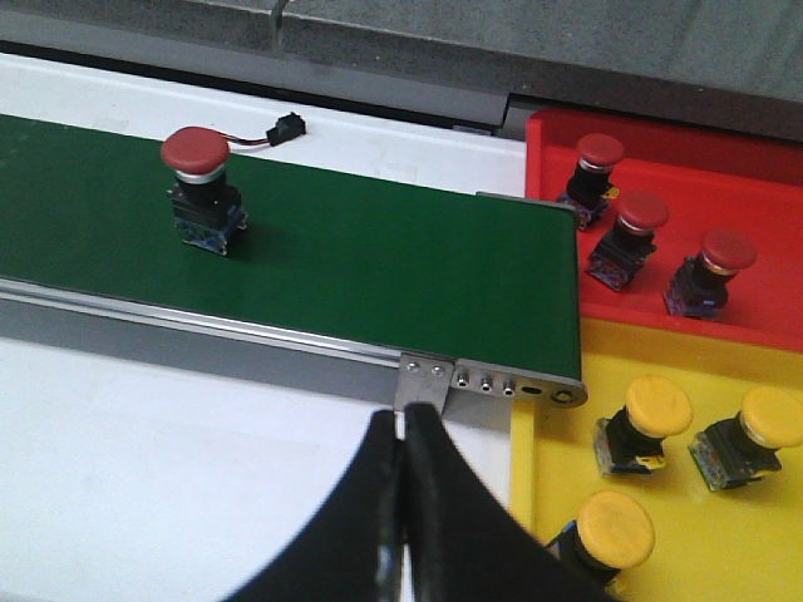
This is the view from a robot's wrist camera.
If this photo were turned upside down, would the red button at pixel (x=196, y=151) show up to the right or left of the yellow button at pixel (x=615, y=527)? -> right
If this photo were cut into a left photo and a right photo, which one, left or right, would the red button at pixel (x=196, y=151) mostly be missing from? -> right
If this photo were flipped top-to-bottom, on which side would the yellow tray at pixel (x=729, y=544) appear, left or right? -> right
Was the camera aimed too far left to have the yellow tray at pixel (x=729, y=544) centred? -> yes
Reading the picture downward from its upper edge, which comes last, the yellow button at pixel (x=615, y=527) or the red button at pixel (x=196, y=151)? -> the yellow button
